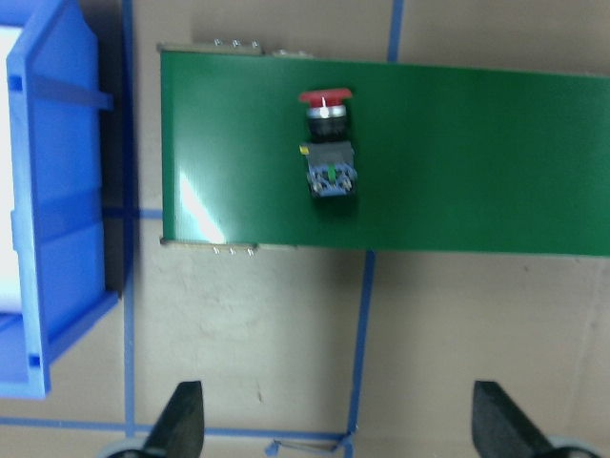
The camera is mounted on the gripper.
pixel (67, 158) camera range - 13.7 inches.
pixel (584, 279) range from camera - 18.0 inches.
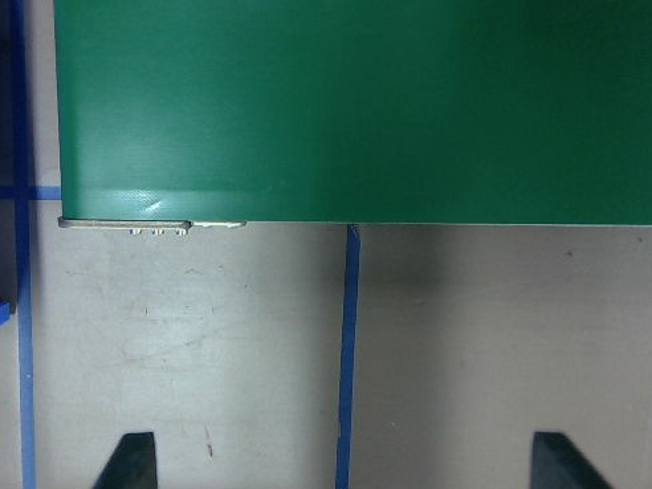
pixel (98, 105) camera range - 14.1 inches.
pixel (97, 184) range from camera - 14.4 inches.
